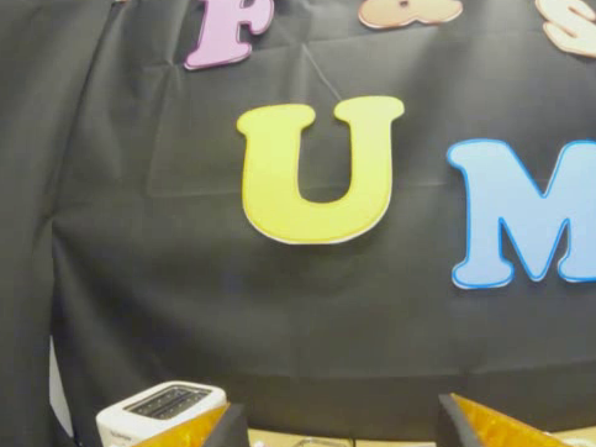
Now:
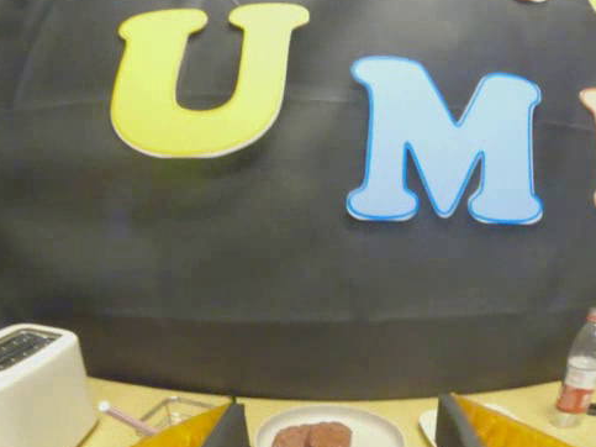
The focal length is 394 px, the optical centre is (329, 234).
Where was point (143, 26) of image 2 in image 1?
[258, 122]
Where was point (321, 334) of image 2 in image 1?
[433, 386]
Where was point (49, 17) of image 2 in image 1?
[164, 109]
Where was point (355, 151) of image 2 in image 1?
[457, 229]
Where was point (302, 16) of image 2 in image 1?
[399, 108]
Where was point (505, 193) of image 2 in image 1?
[590, 253]
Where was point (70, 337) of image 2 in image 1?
[219, 393]
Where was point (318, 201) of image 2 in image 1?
[428, 274]
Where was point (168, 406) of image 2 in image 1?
[303, 445]
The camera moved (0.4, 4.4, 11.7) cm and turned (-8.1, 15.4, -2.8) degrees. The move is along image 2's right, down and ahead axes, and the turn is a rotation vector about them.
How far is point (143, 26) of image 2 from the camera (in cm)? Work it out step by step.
Match in image 1: (258, 122)
Lens distortion: too large to triangulate
Estimated depth: about 60.3 cm
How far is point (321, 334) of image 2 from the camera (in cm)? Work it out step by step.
Match in image 1: (433, 386)
Lens distortion: too large to triangulate
Estimated depth: about 65.5 cm
